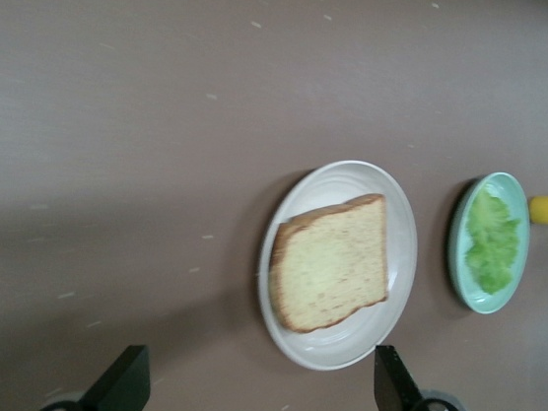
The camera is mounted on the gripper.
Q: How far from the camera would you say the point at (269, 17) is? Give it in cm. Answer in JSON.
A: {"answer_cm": 32.4}
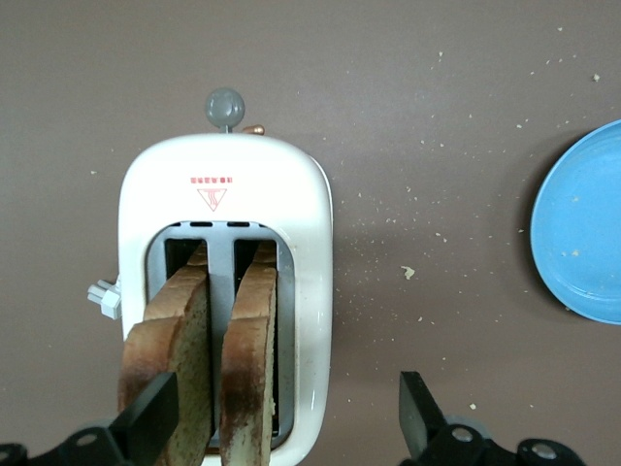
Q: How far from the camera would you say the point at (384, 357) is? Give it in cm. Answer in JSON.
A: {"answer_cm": 39.7}
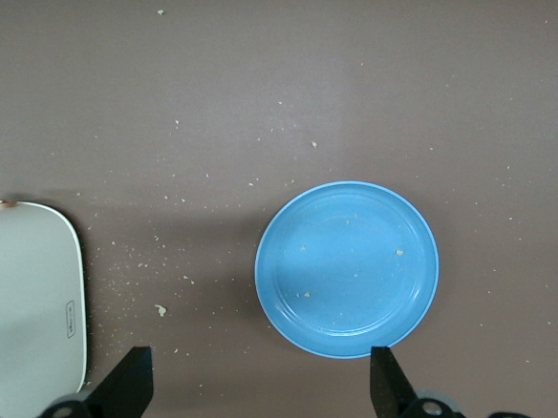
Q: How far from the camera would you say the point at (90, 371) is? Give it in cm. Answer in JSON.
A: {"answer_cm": 43.0}
